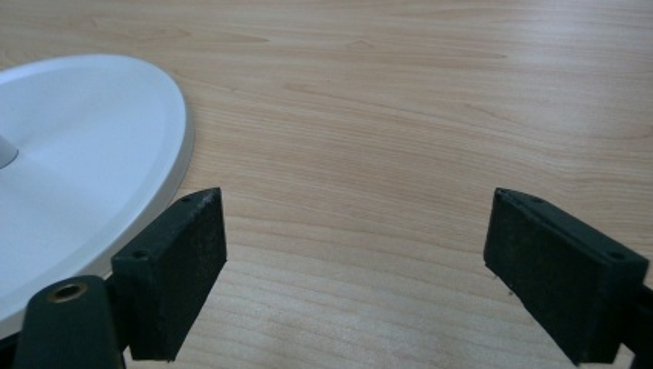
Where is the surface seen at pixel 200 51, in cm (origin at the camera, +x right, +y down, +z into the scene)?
(-9.8, -10.4, 26.1)

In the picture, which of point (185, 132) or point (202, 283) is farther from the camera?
point (185, 132)

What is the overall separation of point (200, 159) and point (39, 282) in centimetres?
9.0

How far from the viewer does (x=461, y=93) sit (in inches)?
8.19

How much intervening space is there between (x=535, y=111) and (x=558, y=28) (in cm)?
10.1

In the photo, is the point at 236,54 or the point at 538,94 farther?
the point at 236,54

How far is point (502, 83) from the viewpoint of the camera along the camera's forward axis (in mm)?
210

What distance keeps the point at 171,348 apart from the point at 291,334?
0.228ft

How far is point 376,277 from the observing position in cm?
14.1

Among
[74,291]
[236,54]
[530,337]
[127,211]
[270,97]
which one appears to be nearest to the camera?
[74,291]

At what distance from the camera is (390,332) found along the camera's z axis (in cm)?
12.7

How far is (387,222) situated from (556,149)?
0.101 m

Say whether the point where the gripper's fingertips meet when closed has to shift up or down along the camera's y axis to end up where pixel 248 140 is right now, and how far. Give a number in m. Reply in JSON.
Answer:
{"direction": "up", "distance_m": 0.032}

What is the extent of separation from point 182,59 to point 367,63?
0.142 metres

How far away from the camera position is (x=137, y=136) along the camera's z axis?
192 mm

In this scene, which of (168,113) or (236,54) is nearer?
(168,113)

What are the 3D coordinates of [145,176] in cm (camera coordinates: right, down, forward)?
(-9.3, -0.4, 17.2)

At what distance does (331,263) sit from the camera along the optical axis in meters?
0.146

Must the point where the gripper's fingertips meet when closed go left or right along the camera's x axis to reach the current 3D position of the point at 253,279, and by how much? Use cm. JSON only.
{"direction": "left", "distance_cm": 4.0}

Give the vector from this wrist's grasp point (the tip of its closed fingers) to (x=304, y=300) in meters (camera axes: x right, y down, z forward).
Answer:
(-0.018, 0.041, 0.025)

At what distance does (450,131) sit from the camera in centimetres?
18.9

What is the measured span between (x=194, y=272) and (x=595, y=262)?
83 millimetres

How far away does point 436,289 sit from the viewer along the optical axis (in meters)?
0.136

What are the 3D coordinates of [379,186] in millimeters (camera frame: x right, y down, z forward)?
(27, 1, 169)

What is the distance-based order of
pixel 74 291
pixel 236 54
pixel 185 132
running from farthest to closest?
pixel 236 54, pixel 185 132, pixel 74 291

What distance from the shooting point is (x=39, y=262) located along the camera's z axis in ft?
0.484

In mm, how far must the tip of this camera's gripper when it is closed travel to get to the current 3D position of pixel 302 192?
62
